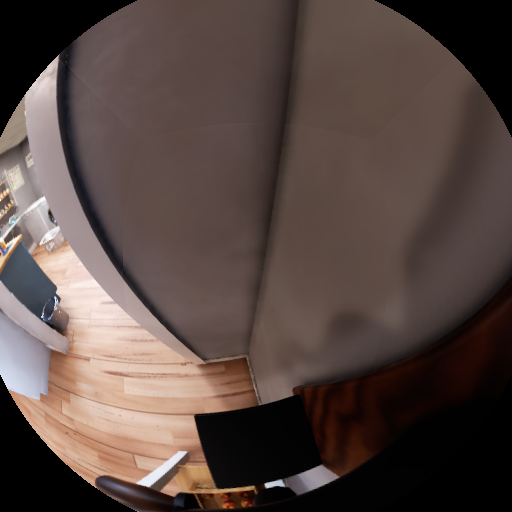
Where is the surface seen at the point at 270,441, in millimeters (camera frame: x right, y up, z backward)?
(18, -233, -121)

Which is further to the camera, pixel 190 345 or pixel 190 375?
pixel 190 375

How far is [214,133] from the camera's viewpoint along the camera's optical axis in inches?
6.37

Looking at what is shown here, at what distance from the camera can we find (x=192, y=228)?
253mm

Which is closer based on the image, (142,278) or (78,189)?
(78,189)

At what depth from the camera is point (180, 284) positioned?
1.123 feet

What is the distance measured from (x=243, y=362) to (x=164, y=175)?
1.19 metres

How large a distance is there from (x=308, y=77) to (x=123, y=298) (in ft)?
1.64

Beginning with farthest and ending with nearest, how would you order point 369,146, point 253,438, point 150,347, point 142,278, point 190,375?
point 150,347 → point 190,375 → point 142,278 → point 253,438 → point 369,146

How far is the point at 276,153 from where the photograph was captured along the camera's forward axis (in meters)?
0.20

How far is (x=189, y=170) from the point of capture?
18.8cm

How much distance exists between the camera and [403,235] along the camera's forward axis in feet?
0.22

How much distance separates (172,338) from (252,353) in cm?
43.5

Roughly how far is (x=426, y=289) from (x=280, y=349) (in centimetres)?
30.9

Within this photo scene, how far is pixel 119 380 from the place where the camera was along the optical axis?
0.73m

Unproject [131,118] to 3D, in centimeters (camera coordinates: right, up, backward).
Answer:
(-14.5, 16.0, -11.2)

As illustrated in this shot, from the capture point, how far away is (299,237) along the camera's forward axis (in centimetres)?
19.1

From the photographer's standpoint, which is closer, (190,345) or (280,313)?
(280,313)

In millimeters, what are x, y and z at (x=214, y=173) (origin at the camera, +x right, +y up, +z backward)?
(-54, 108, -200)

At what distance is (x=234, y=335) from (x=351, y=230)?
0.67 meters

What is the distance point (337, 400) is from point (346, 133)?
0.21 metres

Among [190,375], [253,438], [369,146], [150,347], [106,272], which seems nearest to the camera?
[369,146]

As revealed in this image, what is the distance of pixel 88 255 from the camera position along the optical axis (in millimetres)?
199
